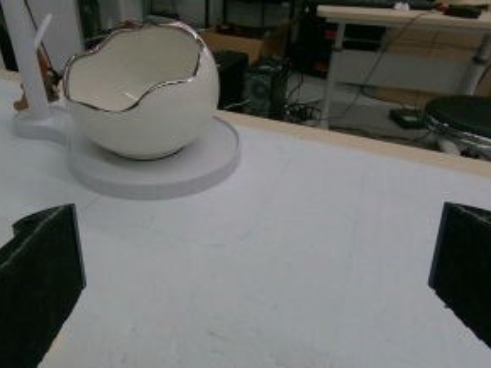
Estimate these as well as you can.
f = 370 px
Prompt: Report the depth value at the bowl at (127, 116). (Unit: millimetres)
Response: 275

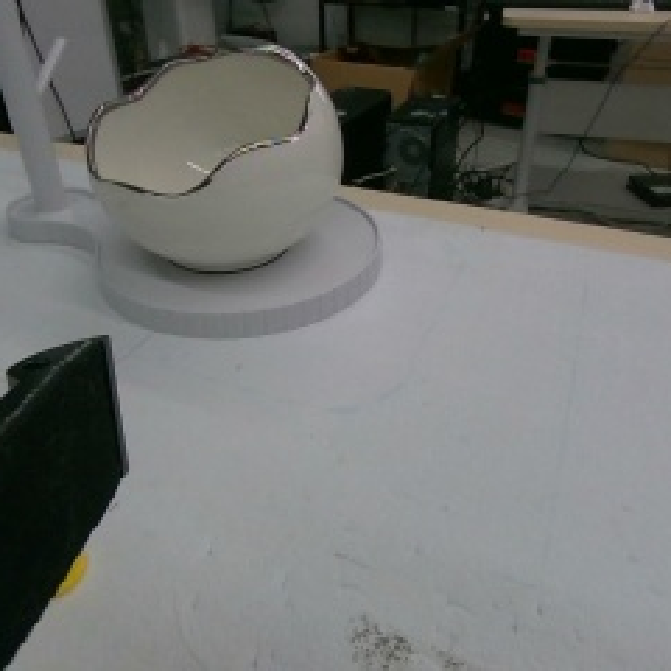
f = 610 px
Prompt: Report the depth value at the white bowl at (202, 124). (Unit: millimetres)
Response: 363

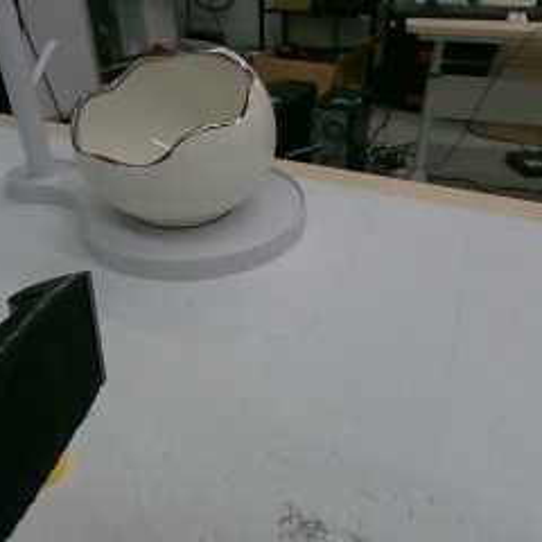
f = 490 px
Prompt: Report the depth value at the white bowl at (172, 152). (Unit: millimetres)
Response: 274

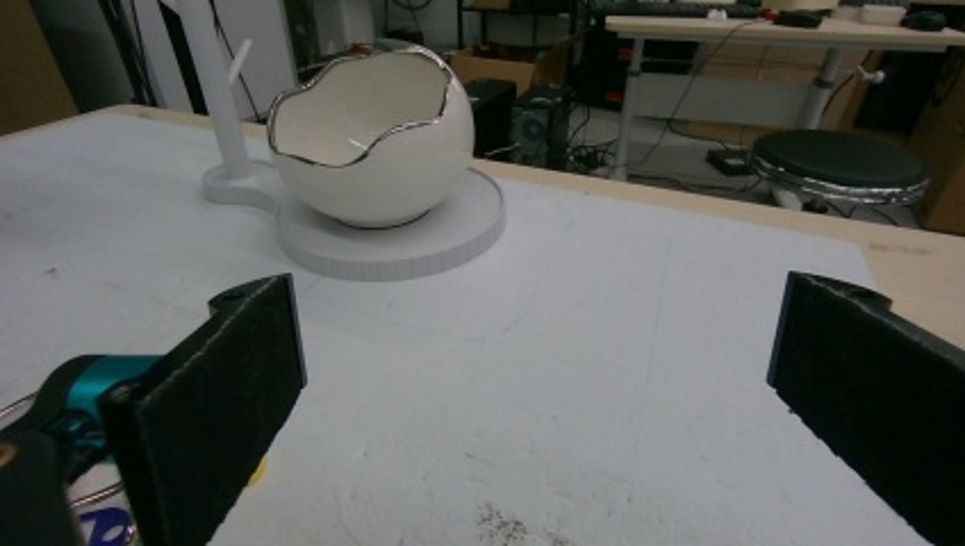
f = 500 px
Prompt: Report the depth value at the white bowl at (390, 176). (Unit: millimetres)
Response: 287

